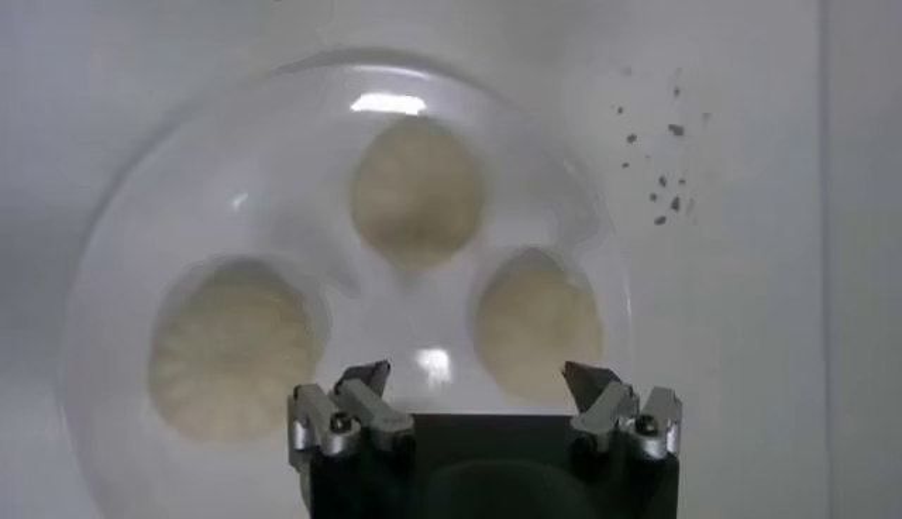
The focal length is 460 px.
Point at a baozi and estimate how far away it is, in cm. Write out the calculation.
Location: (417, 191)
Endpoints: (366, 148), (470, 240)
Span in pixels = √((470 - 366)² + (240 - 148)²) = 139 px
Physical span ≈ 8.4 cm
Distance = focal length × physical span / span in pixels = 460 × 8.4 / 139 = 27.8 cm
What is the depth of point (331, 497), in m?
0.126
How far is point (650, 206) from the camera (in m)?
0.336
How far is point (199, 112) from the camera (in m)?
0.258
